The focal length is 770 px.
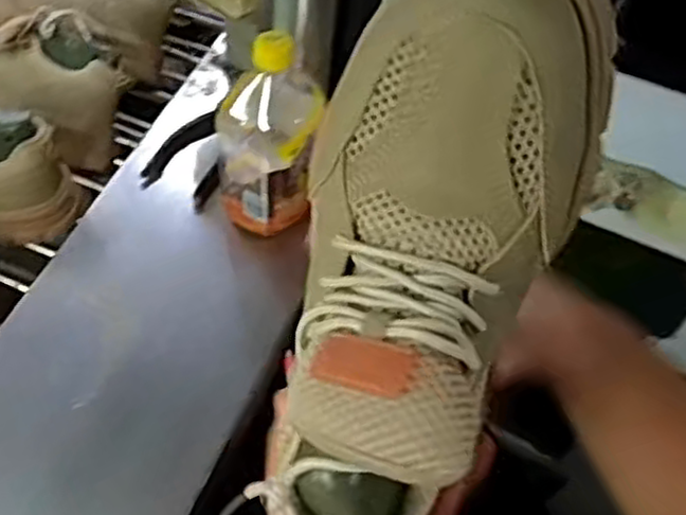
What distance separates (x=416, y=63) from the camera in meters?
0.278

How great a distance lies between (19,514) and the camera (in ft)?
1.949

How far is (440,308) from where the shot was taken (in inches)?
11.05

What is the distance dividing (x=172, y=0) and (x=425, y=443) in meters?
0.816

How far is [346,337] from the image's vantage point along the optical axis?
0.930 ft

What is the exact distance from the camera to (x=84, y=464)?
0.625 m

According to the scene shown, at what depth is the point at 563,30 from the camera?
0.899ft

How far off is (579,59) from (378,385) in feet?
0.438

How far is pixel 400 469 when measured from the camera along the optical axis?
25.8 centimetres

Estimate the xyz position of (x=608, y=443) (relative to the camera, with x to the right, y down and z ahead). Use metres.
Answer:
(0.147, 0.106, 0.447)

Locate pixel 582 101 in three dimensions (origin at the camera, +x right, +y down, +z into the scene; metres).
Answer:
(0.085, -0.055, 0.289)

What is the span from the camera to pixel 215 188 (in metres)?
0.775

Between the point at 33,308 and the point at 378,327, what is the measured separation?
0.519 m

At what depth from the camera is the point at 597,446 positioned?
17.77 inches

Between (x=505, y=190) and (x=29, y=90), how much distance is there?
0.690 metres

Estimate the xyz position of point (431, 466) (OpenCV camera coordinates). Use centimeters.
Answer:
(2.8, 7.0, 25.7)

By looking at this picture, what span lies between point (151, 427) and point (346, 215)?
40.9 cm
